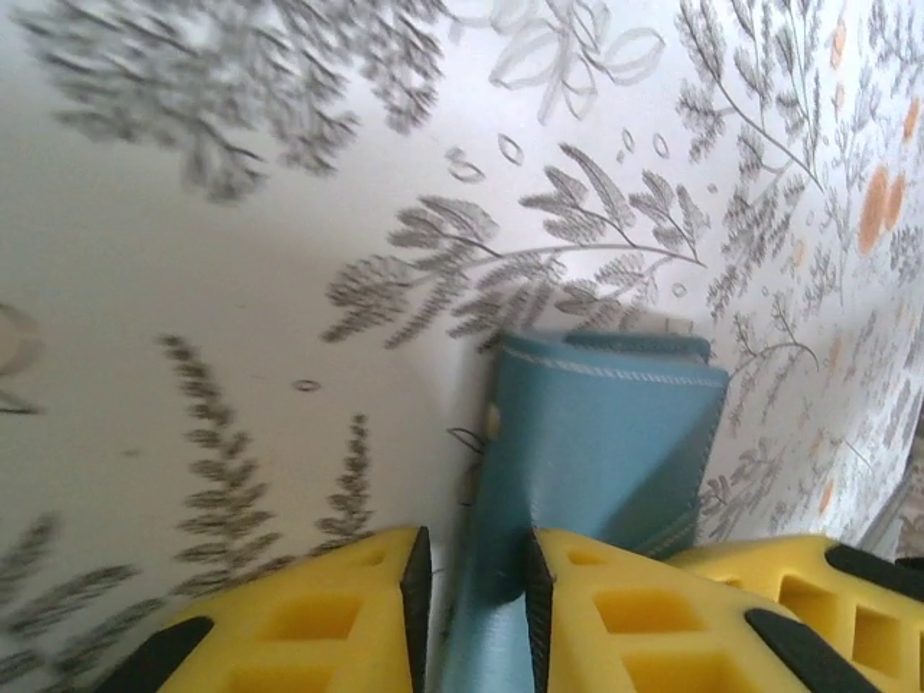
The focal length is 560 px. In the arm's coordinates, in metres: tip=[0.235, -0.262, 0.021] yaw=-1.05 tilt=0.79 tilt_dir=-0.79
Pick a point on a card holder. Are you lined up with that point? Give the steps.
Card holder: at (607, 435)
Where the gripper would land, going straight down: (477, 553)
Gap right in the image ~ 0.024 m
Gap up in the image ~ 0.016 m
Image right, in the arm's axes = (cos(yaw), sin(yaw)) = (cos(-1.05), sin(-1.05)) = (0.498, -0.867)
Image up, in the arm's axes = (-sin(yaw), cos(yaw)) = (0.867, 0.498)
Move = gap right * image right + gap up * image up = 0.024 * (0.498, -0.867) + 0.016 * (0.867, 0.498) = (0.026, -0.013) m
Target = tip + move = (0.235, -0.262) + (0.026, -0.013) = (0.261, -0.275) m
Length of the move = sqrt(0.026**2 + (-0.013)**2) = 0.029 m
Lined up (within 0.02 m)? 0.029 >= 0.02, so no
